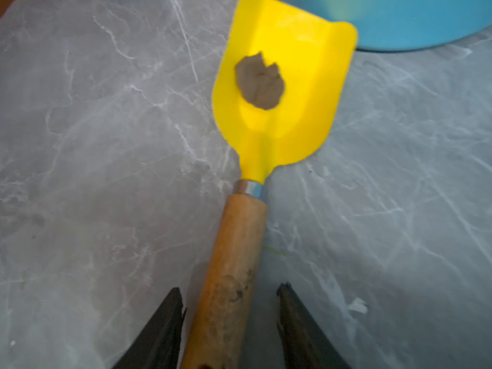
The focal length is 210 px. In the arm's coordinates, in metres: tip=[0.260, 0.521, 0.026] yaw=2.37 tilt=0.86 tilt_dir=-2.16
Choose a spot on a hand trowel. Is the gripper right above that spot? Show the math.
Hand trowel: at (281, 105)
Going straight down, the gripper lands at: (233, 298)
Offset right in the image ≈ 0.029 m
Offset up in the image ≈ 0.095 m
Image right, in the arm's axes = (cos(yaw), sin(yaw)) = (cos(2.37), sin(2.37)) = (-0.717, 0.697)
Image up, in the arm's axes = (-sin(yaw), cos(yaw)) = (-0.697, -0.717)
Move = offset right × image right + offset up × image up = 0.029 × (-0.717, 0.697) + 0.095 × (-0.697, -0.717) = (-0.087, -0.048) m
Target = tip + move = (0.260, 0.521) + (-0.087, -0.048) = (0.173, 0.473) m
Length of the move = √((-0.087)² + (-0.048)²) = 0.099 m
Lined up (within 0.02 m)? 0.099 ≥ 0.02, so no
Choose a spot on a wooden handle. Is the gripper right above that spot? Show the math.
Wooden handle: at (237, 249)
Going straight down, the gripper lands at: (233, 298)
Offset right in the image ≈ 0.003 m
Offset up in the image ≈ 0.020 m
Image right, in the arm's axes = (cos(yaw), sin(yaw)) = (cos(2.37), sin(2.37)) = (-0.717, 0.697)
Image up, in the arm's axes = (-sin(yaw), cos(yaw)) = (-0.697, -0.717)
Move = offset right × image right + offset up × image up = 0.003 × (-0.717, 0.697) + 0.020 × (-0.697, -0.717) = (-0.016, -0.012) m
Target = tip + move = (0.260, 0.521) + (-0.016, -0.012) = (0.244, 0.509) m
Length of the move = √((-0.016)² + (-0.012)²) = 0.02000 m
Lined up (within 0.02 m)? 0.02000 ≥ 0.02, so no
